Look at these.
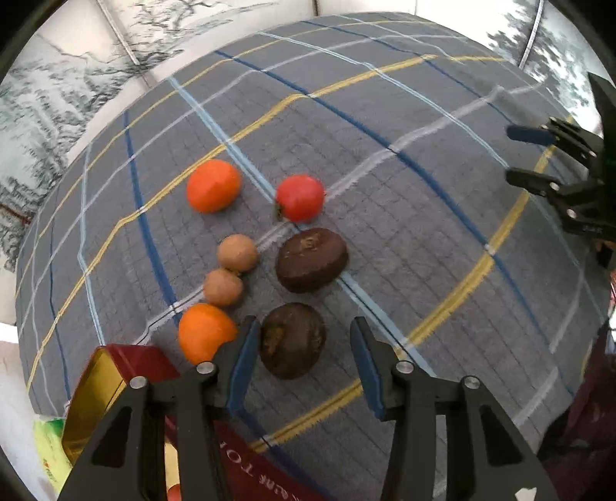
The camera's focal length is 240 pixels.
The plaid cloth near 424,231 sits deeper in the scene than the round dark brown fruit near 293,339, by 3.6 cm.
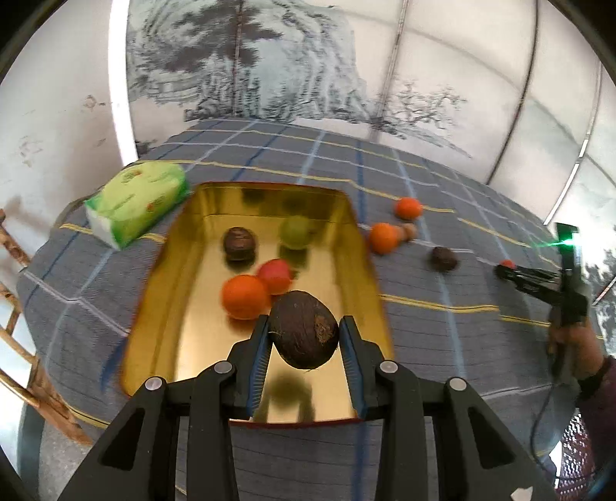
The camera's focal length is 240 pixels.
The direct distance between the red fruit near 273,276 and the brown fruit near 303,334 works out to 9.8 cm.
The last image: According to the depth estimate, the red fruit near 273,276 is 19.9 cm from the camera.
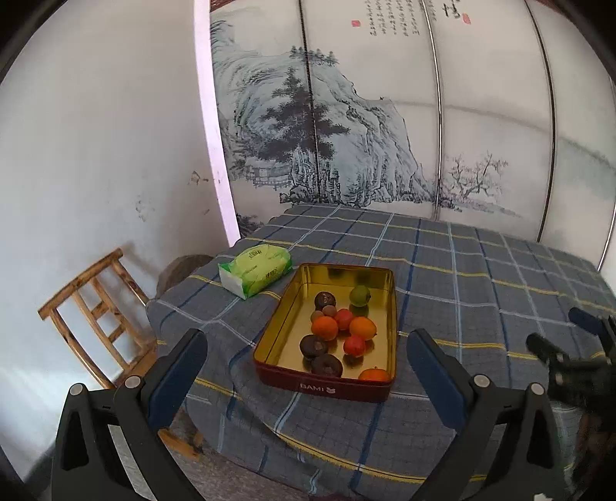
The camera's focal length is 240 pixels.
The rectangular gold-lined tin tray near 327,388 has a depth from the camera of 24.9 cm.
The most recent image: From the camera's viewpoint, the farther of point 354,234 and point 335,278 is point 354,234.
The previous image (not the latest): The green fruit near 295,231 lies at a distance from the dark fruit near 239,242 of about 5.7 cm.
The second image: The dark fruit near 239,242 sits 22.7 cm from the camera.
